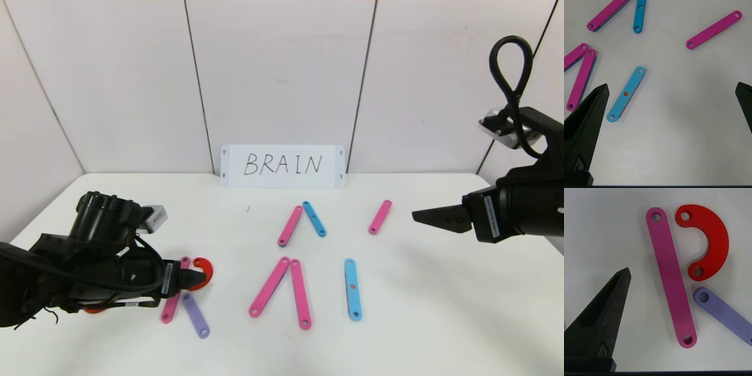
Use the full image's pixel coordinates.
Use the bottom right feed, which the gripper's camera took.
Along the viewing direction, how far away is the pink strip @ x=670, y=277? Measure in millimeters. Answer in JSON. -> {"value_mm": 147}
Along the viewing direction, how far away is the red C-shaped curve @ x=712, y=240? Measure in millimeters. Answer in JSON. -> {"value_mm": 153}
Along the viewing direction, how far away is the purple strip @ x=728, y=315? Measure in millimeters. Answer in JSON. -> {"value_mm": 162}
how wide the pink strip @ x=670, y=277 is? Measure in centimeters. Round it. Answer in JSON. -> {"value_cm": 2}
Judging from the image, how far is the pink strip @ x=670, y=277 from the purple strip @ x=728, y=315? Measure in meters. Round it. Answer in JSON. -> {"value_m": 0.07}
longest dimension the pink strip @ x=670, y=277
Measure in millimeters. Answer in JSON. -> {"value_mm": 127}
